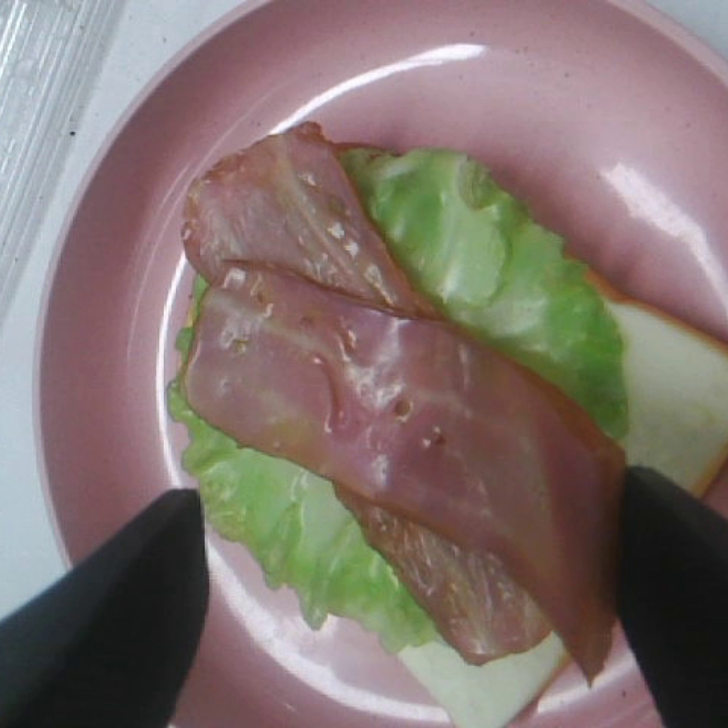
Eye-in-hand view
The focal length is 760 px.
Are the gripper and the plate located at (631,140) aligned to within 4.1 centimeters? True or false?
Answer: False.
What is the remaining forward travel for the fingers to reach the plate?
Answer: 8 centimeters.
